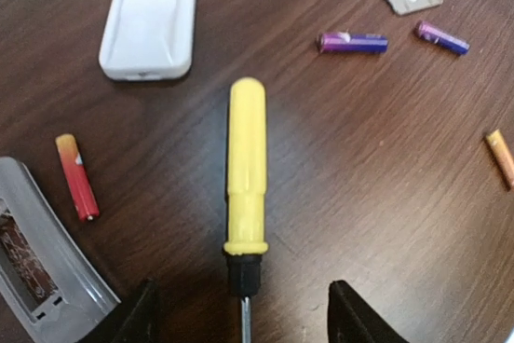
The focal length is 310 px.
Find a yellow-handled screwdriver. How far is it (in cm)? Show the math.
Position in the image: (246, 245)
Endpoints: (228, 212), (263, 212)
Size in pixels = 263 - 228 = 35 px
Real size ≈ 1.5 cm
Depth = focal length * real size / size in pixels = 310 * 1.5 / 35 = 13.3 cm
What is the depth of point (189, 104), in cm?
16.0
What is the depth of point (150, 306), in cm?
8.3
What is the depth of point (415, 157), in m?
0.159
